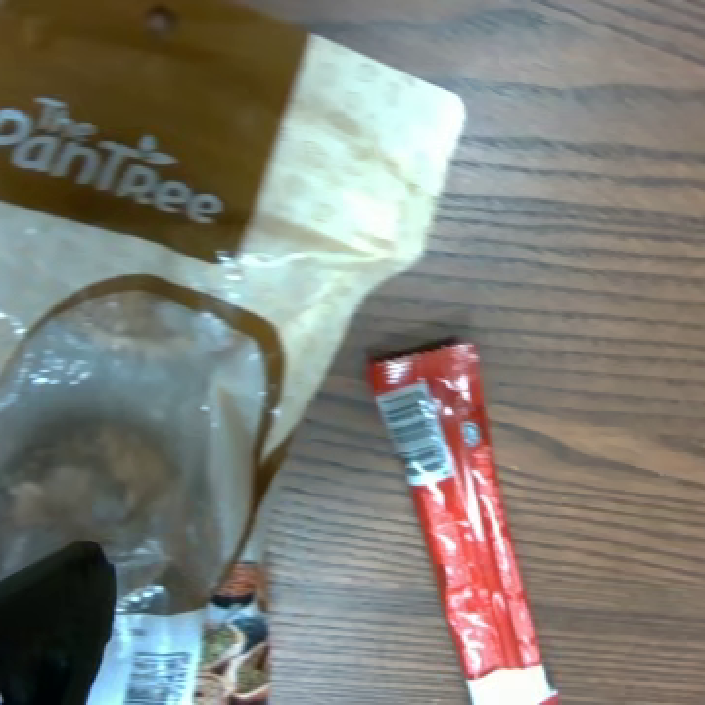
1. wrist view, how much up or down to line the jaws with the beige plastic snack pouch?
up 0.044m
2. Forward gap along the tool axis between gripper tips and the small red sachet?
0.101m
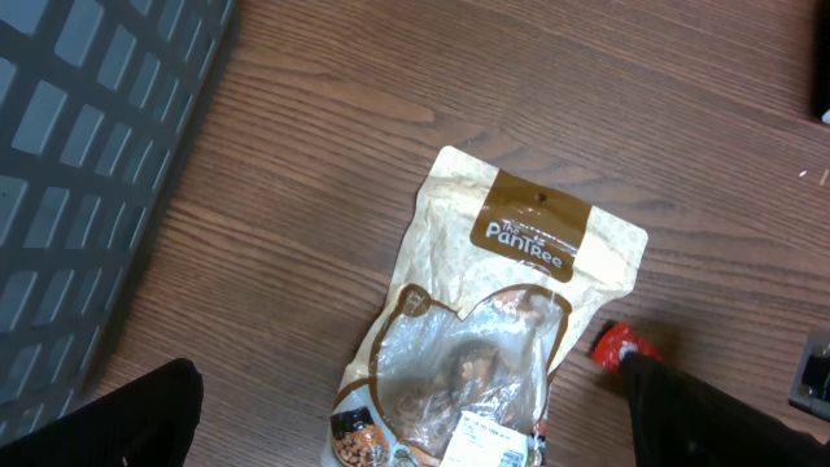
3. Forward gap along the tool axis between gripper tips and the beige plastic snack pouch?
0.164m
